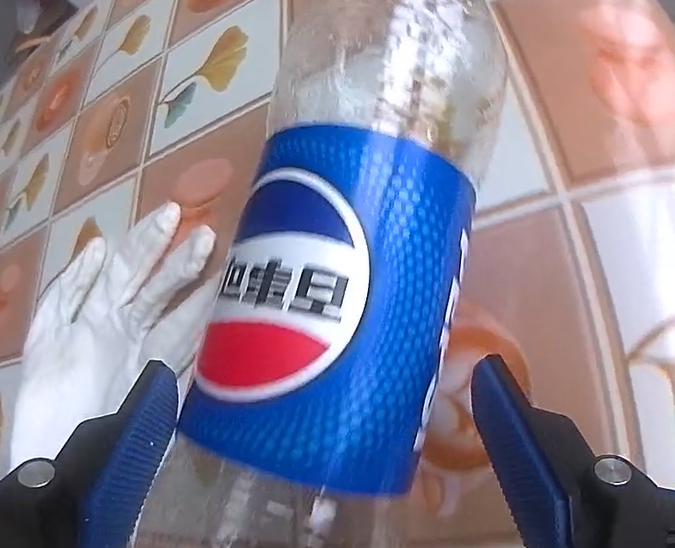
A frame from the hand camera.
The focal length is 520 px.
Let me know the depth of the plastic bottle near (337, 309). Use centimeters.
Roughly 9.3cm
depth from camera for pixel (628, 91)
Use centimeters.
Roughly 13.7cm
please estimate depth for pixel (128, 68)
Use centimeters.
Roughly 31.6cm
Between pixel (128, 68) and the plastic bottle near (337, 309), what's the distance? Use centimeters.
Roughly 30.2cm
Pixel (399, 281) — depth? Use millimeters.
Roughly 97mm
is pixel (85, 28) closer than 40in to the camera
Yes
